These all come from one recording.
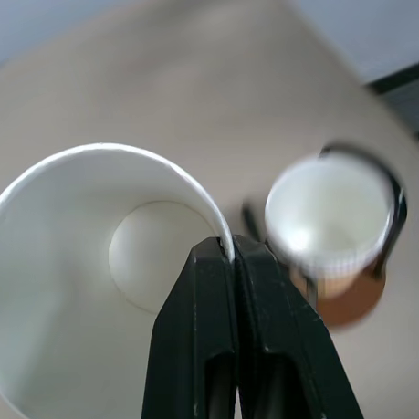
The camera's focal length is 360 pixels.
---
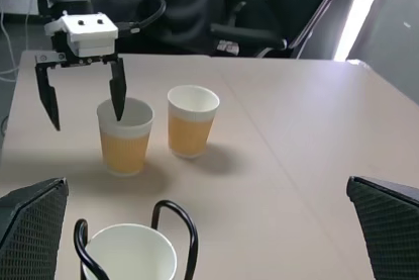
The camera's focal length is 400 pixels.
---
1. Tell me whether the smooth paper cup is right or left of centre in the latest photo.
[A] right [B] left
[B] left
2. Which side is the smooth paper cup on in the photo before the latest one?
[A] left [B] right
[B] right
